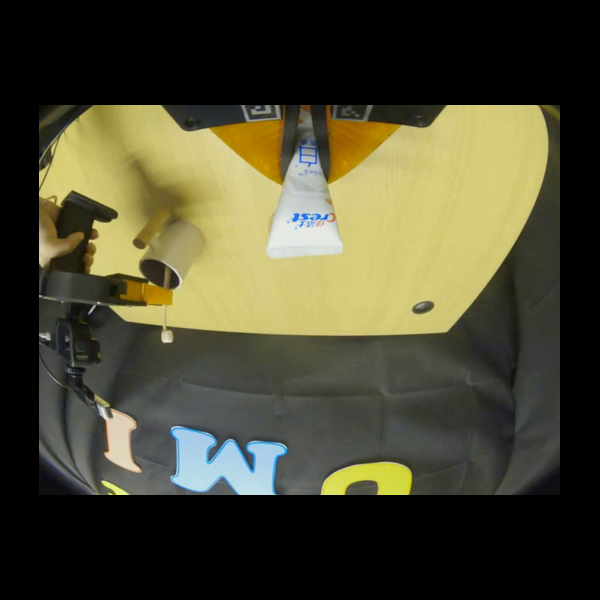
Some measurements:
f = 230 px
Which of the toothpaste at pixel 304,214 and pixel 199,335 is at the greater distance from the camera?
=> pixel 199,335
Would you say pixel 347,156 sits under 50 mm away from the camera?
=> no
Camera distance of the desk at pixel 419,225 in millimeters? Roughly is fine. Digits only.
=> 359
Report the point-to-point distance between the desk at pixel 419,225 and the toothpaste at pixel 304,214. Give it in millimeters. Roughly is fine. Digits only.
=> 351
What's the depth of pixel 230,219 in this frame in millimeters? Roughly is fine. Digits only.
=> 374
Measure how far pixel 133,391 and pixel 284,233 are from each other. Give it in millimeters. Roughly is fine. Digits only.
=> 1087
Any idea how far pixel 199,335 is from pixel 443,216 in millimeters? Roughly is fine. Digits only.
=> 967
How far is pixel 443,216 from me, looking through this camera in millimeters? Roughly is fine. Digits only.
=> 332
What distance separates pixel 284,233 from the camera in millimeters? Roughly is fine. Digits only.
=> 110
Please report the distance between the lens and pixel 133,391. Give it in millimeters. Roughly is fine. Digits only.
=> 736
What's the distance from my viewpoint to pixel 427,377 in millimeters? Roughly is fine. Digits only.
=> 722
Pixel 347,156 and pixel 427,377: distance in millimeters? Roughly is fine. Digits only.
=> 887
